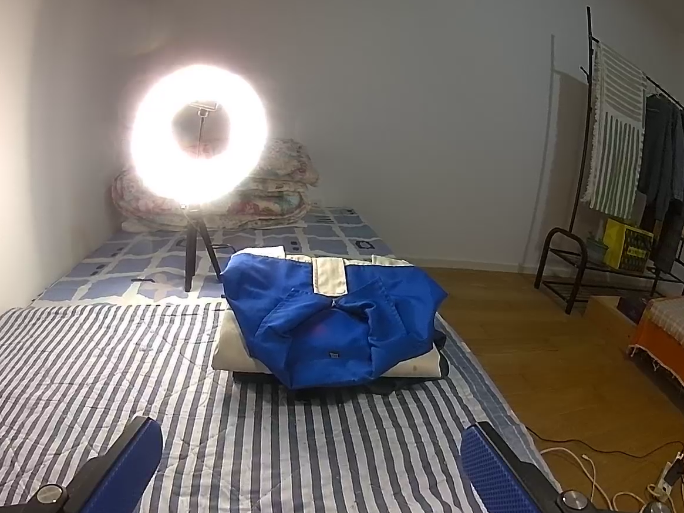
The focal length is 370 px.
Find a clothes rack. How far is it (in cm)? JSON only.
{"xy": [578, 288], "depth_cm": 147.0}
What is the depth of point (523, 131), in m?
1.67
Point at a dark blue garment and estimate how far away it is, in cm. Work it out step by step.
Position in the image: (310, 339)
Opposite edges: (236, 318), (433, 334)
Apparent span = √((433 − 236)² + (334 − 318)²) = 198 px
Real span ≈ 25.8 cm
Depth = focal length × real span / apparent span = 370 × 25.8 / 198 = 48.2 cm
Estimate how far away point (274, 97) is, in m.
1.50
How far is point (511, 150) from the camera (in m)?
1.72
